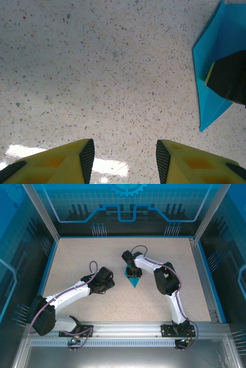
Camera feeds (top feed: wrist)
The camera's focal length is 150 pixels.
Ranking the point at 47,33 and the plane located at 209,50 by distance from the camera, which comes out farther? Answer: plane located at 209,50
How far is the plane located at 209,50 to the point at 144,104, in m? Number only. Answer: 0.14
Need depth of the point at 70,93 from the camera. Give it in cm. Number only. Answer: 17
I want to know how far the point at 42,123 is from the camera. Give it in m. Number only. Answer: 0.16
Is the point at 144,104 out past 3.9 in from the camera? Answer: Yes.
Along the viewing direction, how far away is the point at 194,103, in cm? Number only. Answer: 23
